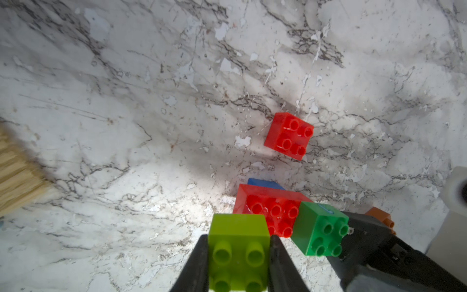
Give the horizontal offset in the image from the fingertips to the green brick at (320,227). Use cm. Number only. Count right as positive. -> 6.0
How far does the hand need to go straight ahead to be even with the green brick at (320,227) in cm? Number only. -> 1.8
